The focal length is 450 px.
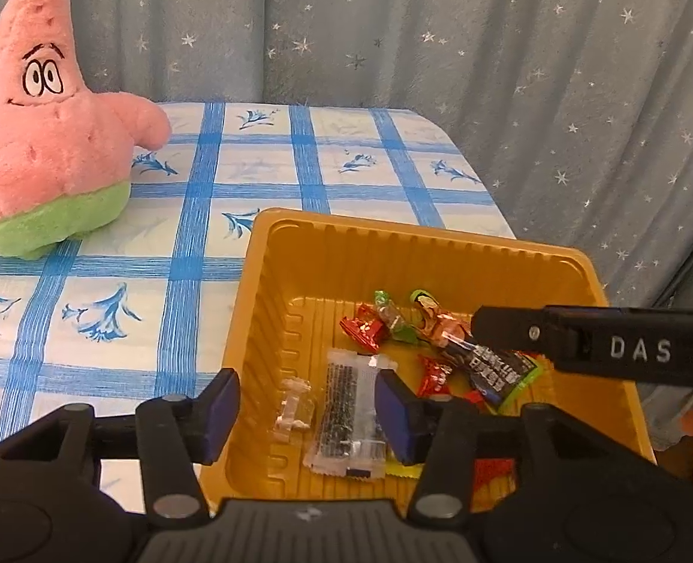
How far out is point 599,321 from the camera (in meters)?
0.142

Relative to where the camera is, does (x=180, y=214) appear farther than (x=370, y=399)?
Yes

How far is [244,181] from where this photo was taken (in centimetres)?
45.5

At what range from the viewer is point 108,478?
22.8 centimetres

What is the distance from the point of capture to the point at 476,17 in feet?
1.867

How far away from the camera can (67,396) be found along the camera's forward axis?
10.20 inches

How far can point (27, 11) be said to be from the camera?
9.08 inches

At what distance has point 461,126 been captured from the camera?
76.8 centimetres

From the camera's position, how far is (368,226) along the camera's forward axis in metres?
0.322

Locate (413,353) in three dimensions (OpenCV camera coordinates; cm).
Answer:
(5.1, 5.4, 33.2)

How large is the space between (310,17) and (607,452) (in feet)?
2.208

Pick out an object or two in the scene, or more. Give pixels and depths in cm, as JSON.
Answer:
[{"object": "orange plastic tray", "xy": [254, 273], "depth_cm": 27.8}, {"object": "starry grey curtain", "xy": [440, 9], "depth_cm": 56.5}]

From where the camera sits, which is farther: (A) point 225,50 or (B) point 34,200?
(A) point 225,50

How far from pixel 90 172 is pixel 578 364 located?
0.340 metres

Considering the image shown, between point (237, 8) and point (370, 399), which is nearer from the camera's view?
point (370, 399)

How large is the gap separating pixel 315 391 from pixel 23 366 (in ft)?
0.717

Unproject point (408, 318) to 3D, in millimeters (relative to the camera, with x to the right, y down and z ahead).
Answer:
(49, 29, 351)

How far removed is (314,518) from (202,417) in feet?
0.160
